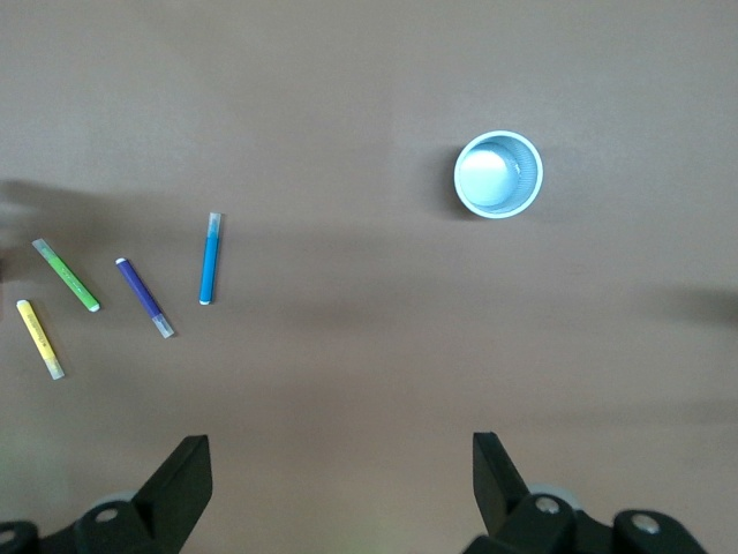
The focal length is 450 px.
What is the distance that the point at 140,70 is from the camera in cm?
59.0

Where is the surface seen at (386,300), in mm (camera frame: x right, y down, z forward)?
(20, 30, 608)

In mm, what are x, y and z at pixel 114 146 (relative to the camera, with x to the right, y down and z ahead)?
(-357, -185, 615)

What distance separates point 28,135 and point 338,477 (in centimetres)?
66.9

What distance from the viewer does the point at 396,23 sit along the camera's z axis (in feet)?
1.758

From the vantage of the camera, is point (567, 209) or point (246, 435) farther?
point (246, 435)

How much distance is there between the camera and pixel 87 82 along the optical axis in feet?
1.974

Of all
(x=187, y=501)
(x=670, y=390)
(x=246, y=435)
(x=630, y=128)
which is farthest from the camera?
(x=246, y=435)

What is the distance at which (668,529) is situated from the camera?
0.092 m

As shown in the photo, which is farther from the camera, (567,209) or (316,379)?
(316,379)

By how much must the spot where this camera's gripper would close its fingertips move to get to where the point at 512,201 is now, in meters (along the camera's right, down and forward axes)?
(0.174, -0.150, 0.354)

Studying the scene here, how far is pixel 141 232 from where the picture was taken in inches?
25.03

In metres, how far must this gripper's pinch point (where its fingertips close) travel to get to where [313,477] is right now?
0.576

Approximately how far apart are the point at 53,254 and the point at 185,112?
296 mm

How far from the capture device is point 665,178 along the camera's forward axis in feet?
1.739

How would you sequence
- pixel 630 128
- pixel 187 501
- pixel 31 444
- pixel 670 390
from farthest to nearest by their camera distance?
pixel 31 444
pixel 670 390
pixel 630 128
pixel 187 501

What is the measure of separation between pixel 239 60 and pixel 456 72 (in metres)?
0.276

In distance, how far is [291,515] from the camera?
700 mm

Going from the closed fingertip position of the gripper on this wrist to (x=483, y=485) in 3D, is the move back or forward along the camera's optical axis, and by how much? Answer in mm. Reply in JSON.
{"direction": "back", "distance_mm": 27}

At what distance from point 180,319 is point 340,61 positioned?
1.385 ft

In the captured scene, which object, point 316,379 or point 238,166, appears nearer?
point 238,166

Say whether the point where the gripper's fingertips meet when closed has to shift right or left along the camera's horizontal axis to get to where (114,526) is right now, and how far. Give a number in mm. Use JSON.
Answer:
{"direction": "left", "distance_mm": 47}

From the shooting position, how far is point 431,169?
0.565 meters

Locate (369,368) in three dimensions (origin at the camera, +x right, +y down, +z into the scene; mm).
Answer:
(-3, 127, 631)

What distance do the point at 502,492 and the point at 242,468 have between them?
2.199ft

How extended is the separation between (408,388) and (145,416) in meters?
0.419

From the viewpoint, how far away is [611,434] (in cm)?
60.2
